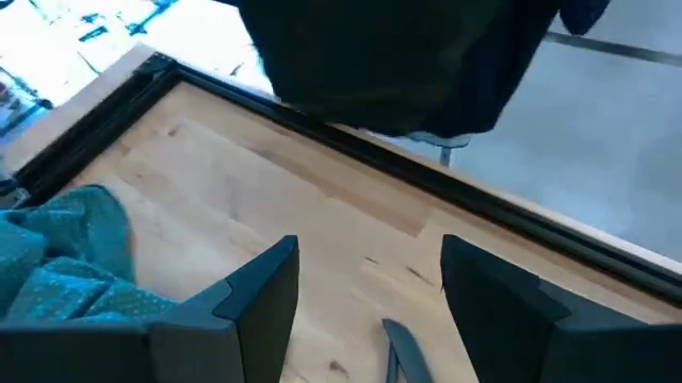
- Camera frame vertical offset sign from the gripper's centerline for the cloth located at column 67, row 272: Down.
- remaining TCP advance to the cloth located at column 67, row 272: 8.7 inches.
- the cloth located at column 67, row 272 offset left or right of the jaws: Left 12.2 inches.
